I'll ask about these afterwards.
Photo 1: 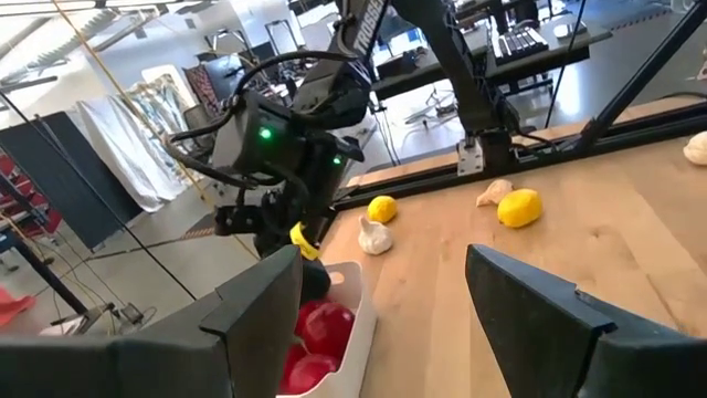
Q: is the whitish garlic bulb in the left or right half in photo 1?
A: Right
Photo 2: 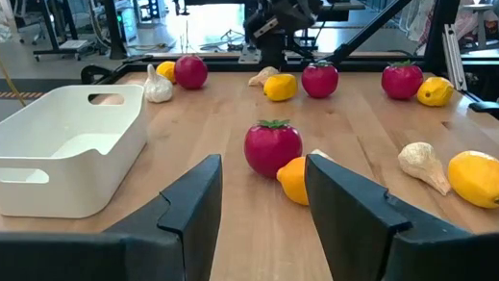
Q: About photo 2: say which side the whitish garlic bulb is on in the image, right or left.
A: Right
